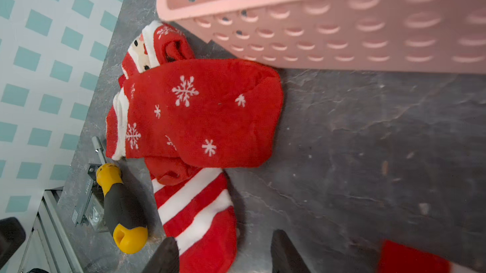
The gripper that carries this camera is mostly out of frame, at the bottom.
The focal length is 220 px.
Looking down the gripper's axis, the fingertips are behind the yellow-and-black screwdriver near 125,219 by 8 centimetres.
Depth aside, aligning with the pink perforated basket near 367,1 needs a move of 4 centimetres right and 9 centimetres up.
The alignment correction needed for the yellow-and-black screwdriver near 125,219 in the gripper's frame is 9 centimetres left and 7 centimetres down.
